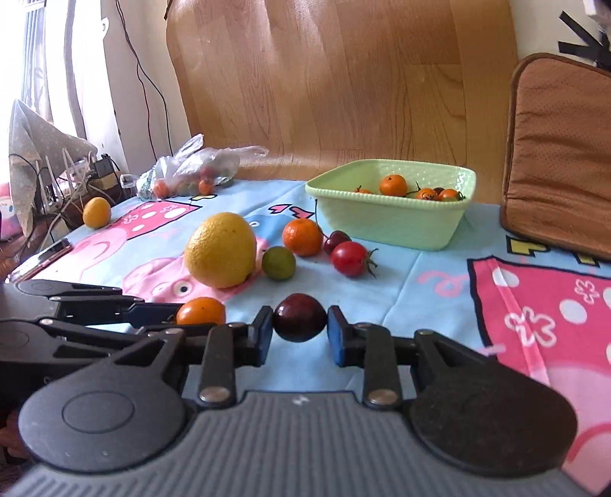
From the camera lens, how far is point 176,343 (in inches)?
3.12

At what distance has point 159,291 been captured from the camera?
249 mm

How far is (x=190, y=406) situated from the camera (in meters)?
0.051

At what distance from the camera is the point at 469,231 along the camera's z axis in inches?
10.63

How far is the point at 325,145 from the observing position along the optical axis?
509mm

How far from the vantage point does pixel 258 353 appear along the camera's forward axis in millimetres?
95

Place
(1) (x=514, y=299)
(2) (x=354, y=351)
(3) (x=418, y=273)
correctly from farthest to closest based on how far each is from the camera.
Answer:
(3) (x=418, y=273) > (1) (x=514, y=299) > (2) (x=354, y=351)

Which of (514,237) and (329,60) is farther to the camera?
(329,60)

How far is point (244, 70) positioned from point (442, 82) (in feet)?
1.300

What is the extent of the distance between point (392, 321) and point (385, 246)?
103 mm

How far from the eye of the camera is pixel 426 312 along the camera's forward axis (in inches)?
7.08

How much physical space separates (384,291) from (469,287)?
0.227 ft

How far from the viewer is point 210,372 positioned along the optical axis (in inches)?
2.58

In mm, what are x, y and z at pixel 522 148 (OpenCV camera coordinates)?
(318, -137, 295)

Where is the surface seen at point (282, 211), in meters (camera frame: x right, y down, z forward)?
(-0.020, -0.044, 0.378)

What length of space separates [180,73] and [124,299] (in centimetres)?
69.5

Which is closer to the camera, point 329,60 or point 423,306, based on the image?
point 423,306

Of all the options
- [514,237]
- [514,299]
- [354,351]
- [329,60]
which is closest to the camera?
[354,351]

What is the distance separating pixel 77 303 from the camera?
0.141 meters

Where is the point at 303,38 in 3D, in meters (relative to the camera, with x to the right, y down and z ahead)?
(0.009, -0.361, 0.404)

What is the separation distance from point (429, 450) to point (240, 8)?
0.670m

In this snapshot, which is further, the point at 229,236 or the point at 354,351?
the point at 229,236

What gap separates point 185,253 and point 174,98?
0.678 m
